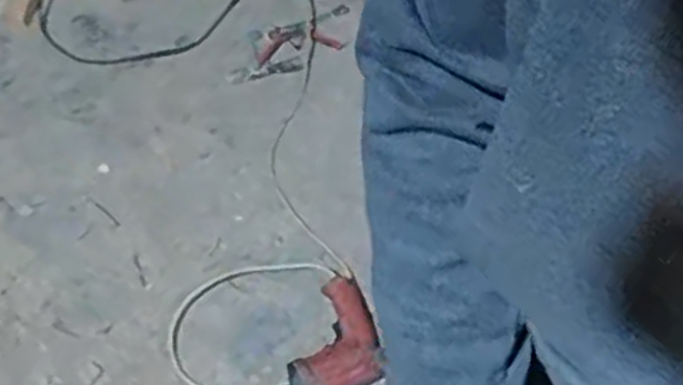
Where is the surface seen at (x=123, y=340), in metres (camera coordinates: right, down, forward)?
(-0.384, 0.262, 1.522)

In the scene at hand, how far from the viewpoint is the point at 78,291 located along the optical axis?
1564mm

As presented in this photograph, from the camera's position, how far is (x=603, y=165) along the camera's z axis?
0.945 ft

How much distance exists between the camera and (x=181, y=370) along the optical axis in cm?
148.7

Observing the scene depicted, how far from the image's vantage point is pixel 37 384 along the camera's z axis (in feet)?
4.866

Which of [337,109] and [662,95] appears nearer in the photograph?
[662,95]

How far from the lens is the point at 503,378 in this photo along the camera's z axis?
45.4 cm

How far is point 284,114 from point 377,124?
1.359 metres

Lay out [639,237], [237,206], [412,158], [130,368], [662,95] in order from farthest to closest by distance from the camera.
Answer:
[237,206], [130,368], [412,158], [639,237], [662,95]

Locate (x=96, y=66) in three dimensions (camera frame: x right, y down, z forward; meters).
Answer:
(-0.523, -0.272, 1.825)

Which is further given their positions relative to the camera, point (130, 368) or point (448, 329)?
point (130, 368)

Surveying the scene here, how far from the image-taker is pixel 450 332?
0.432m

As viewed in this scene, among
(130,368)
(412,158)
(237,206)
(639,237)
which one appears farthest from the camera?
(237,206)

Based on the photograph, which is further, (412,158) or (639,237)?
(412,158)

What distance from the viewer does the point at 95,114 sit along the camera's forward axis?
1.760 m

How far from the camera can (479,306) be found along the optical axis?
0.427m

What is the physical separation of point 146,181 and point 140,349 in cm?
33.8

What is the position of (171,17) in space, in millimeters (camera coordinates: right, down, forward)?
(-378, -393, 1881)

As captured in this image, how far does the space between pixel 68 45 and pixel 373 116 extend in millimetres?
1593

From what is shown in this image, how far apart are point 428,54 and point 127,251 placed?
129.3 cm

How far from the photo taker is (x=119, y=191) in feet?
5.443

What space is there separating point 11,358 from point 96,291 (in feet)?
0.574

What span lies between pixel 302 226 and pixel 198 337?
0.927 feet
